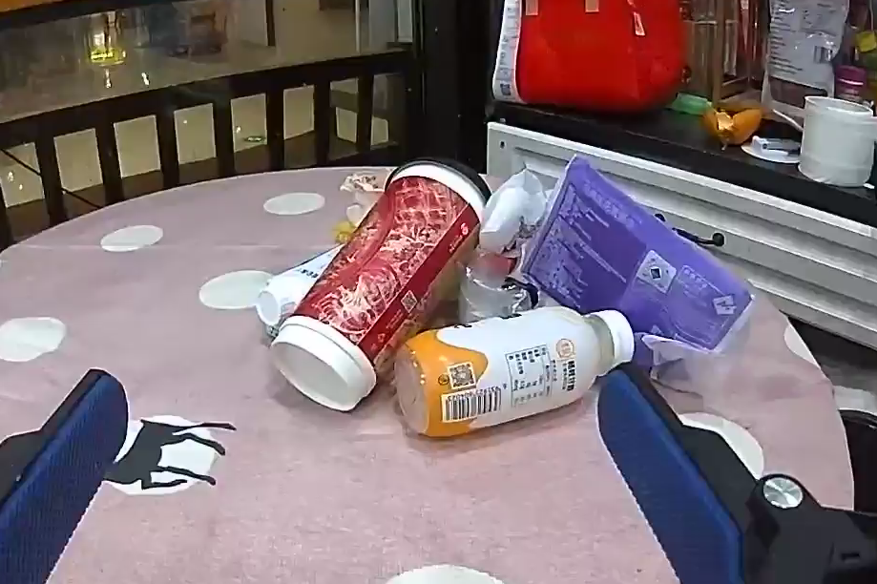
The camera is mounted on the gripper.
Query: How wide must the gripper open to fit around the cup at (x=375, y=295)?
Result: about 6.5 centimetres
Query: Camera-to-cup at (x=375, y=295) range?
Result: about 33.2 centimetres
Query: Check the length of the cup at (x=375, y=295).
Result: about 17.9 centimetres
